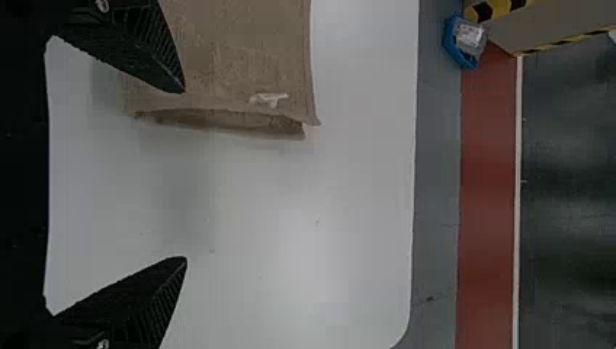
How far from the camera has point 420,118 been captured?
1.778 metres

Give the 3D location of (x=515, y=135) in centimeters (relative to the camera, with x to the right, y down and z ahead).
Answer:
(163.6, -30.1, 253.3)

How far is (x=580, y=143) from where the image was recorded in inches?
142.74

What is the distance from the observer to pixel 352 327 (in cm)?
35.8

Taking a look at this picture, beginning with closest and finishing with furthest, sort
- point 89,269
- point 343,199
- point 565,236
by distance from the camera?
point 89,269 → point 343,199 → point 565,236

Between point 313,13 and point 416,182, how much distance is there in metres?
1.539

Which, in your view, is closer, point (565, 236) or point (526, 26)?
point (526, 26)

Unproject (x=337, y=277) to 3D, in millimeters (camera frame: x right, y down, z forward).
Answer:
(28, 114, 347)

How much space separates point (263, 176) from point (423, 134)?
165.0 centimetres

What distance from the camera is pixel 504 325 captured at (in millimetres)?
2397

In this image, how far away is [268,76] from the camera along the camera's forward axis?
284 millimetres

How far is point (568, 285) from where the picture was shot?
10.856 ft

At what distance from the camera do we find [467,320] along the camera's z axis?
2.053 meters

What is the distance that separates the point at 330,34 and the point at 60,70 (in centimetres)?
24.8

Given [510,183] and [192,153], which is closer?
[192,153]

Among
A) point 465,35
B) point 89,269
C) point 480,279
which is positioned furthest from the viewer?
point 480,279

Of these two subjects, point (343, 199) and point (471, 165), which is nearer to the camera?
point (343, 199)

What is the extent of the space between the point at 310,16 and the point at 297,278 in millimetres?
265

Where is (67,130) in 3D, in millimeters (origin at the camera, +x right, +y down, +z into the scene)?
(-167, -29, 213)

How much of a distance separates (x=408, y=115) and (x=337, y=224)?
180 millimetres

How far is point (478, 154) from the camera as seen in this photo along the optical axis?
7.113 ft

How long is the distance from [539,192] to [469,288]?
4.617ft

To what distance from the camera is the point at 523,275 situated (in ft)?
8.552
